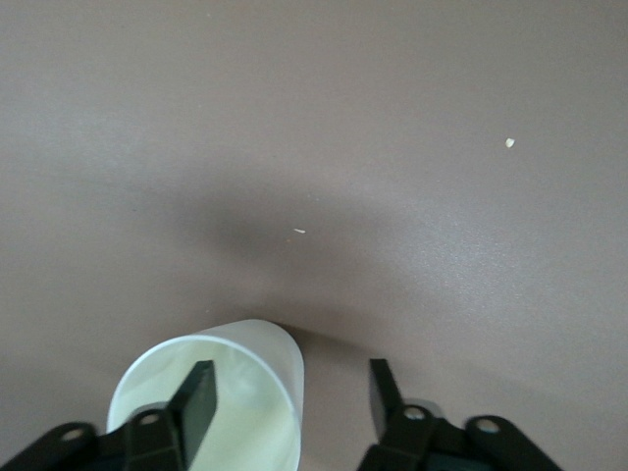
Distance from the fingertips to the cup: 6.0 cm.
